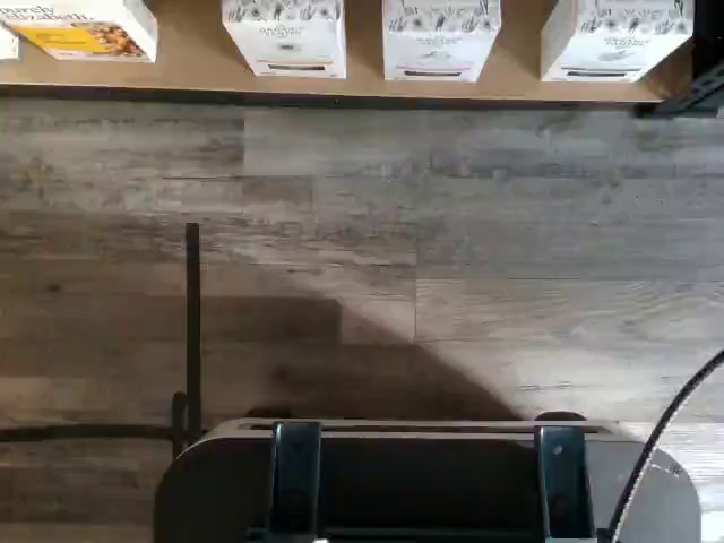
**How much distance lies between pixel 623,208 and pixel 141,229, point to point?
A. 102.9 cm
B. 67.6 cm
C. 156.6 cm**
B

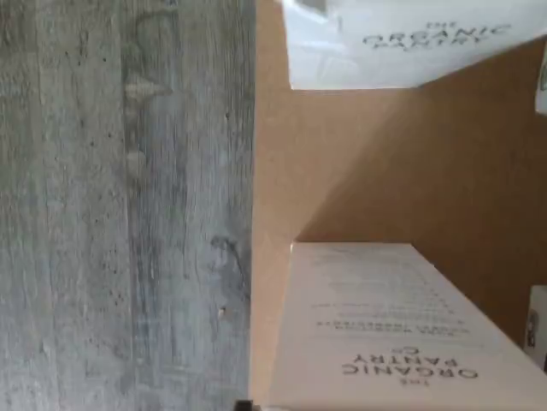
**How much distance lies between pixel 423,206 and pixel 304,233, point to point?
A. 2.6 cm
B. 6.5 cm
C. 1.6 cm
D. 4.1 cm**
B

